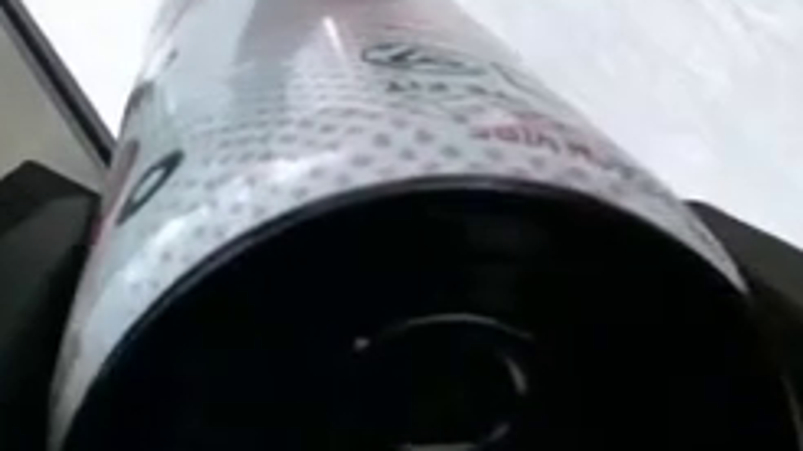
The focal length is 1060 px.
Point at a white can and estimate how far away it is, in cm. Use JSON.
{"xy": [419, 384], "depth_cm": 8.2}
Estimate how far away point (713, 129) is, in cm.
33.2
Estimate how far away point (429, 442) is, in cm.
8.3
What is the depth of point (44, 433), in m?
0.070
